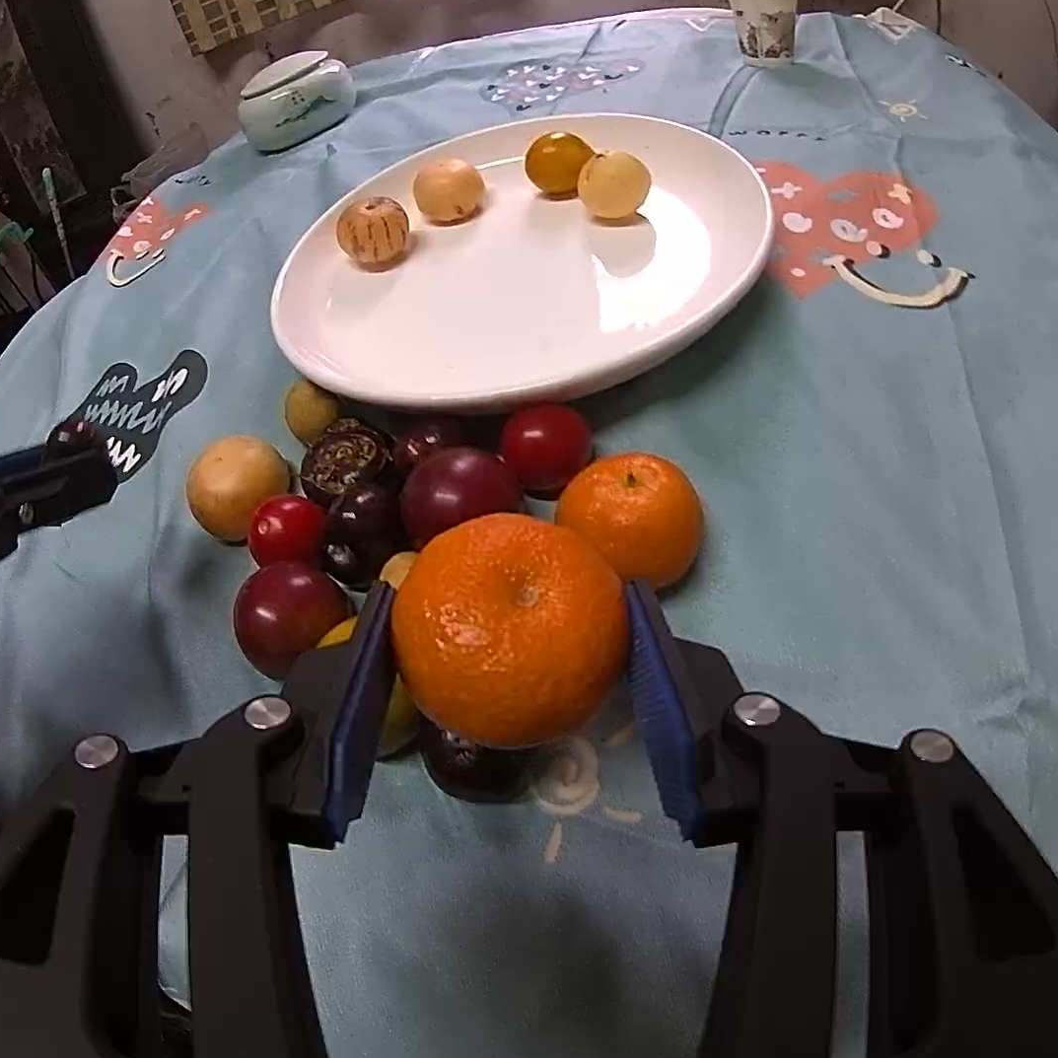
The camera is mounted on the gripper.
Which of the large orange mandarin at (509,615) or the yellow fruit at (612,183) would a ball rolled straight from the camera at constant speed take longer to hit, if aimed at each in turn?
[A] the yellow fruit [B] the large orange mandarin
A

After exchanging the positions of the yellow fruit at (612,183) and the large orange mandarin at (509,615), would the camera see the large orange mandarin at (509,615) as the more distant of the two?
[A] yes [B] no
A

